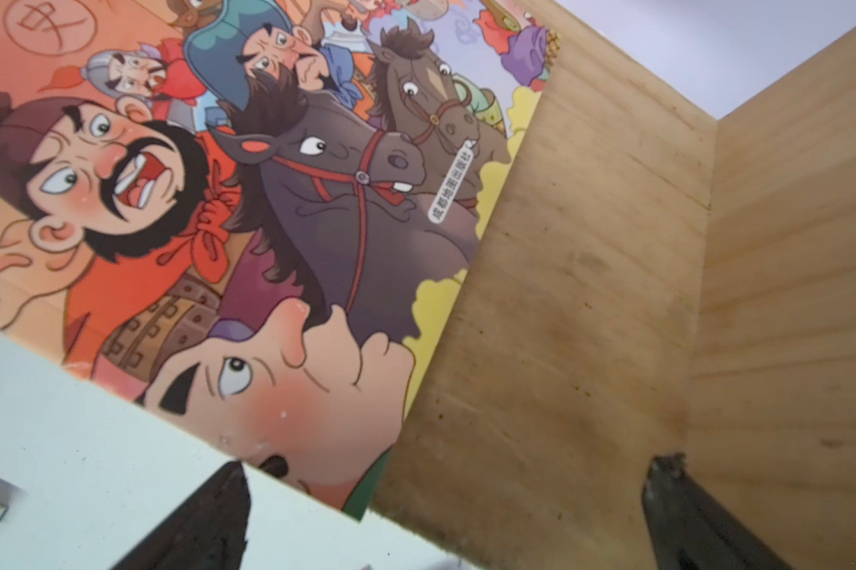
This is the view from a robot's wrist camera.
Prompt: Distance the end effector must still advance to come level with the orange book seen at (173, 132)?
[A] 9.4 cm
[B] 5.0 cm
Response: [B]

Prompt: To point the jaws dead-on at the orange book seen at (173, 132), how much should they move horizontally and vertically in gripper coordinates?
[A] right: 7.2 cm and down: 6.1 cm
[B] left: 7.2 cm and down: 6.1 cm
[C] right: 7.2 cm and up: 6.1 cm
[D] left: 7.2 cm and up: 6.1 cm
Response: [D]

